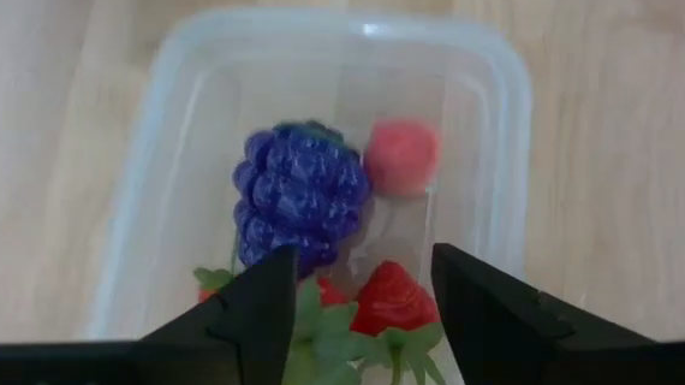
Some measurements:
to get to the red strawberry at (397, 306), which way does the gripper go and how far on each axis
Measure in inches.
right by 0.4 inches, down by 0.9 inches, forward by 0.4 inches

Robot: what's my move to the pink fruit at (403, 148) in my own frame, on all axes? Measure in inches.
right by 0.6 inches, up by 0.9 inches, forward by 1.6 inches

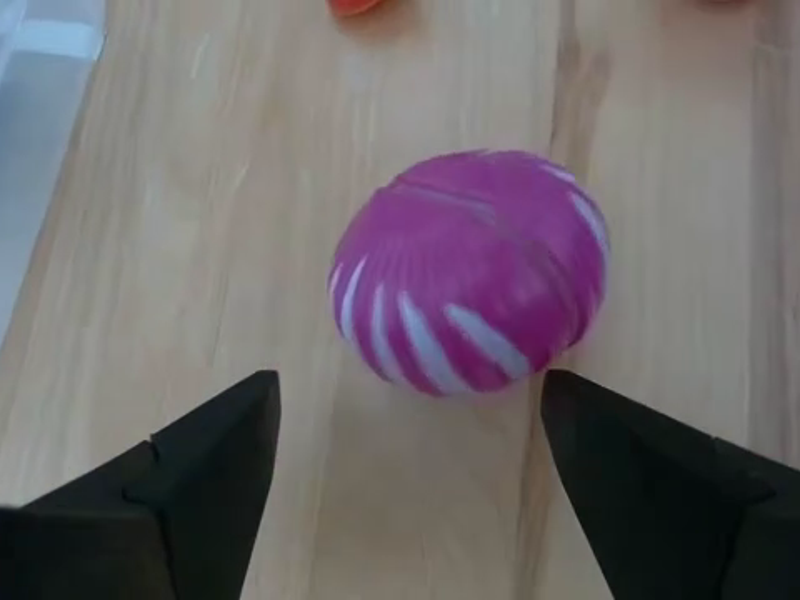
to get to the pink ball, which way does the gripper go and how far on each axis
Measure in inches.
right by 0.3 inches, up by 1.1 inches, back by 0.4 inches

